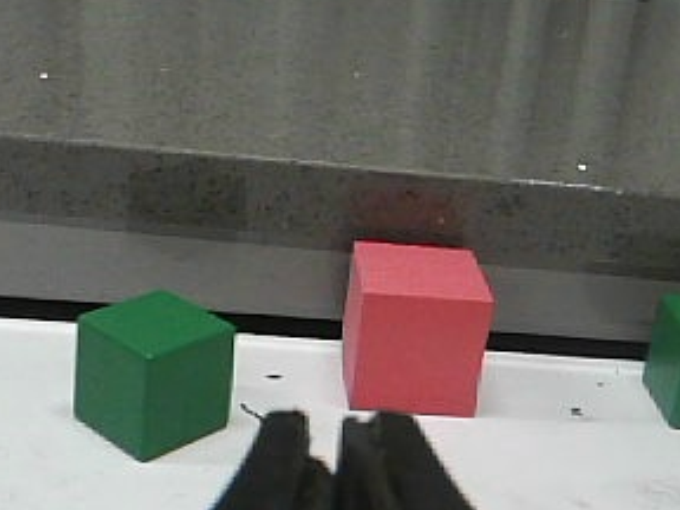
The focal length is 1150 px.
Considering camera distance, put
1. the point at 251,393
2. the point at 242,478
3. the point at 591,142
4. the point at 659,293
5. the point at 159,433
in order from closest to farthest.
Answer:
1. the point at 242,478
2. the point at 159,433
3. the point at 251,393
4. the point at 659,293
5. the point at 591,142

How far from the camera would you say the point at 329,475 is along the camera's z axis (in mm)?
116

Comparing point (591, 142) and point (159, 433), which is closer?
point (159, 433)

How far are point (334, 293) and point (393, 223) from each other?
0.049 metres

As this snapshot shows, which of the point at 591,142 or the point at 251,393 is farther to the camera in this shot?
the point at 591,142

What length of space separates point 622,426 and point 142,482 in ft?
0.738

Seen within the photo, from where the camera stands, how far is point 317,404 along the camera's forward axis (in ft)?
1.723

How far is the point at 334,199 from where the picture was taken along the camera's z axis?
560 millimetres

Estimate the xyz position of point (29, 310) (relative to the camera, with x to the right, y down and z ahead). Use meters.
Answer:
(-0.155, 0.028, 0.582)

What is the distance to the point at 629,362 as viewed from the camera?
59.8 cm

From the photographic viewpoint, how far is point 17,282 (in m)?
0.575

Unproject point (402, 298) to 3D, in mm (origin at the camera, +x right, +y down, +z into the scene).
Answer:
(27, 19, 504)

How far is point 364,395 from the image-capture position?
0.522 meters

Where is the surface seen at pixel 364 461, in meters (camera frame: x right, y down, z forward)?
(0.002, 0.019, 0.110)

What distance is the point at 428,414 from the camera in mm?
527

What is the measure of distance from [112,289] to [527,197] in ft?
0.691

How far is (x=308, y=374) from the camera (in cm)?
55.2

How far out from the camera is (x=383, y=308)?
505 millimetres

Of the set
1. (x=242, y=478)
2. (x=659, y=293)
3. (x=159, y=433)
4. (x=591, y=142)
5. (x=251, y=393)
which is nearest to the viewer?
(x=242, y=478)

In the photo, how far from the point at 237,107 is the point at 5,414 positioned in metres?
0.219

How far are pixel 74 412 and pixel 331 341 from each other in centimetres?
14.1

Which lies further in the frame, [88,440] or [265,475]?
[88,440]

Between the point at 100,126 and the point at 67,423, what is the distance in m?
0.154
